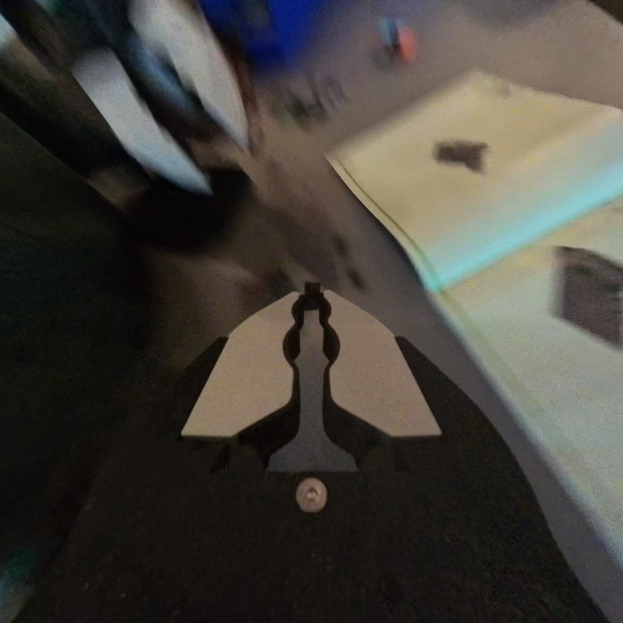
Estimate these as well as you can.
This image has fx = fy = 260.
Is the spot at pixel (48, 209) nearer to the camera than the spot at pixel (345, 562), or the other way round?
Answer: Between the spot at pixel (345, 562) and the spot at pixel (48, 209), the one more in the foreground is the spot at pixel (345, 562).
what depth is the spot at pixel (348, 278) at
A rough figure will do.
Answer: The estimated depth of the spot at pixel (348, 278) from the camera is 23 centimetres.
Depth to the spot at pixel (566, 38), please. A rough figure will do.
Answer: The estimated depth of the spot at pixel (566, 38) from the camera is 25 centimetres.
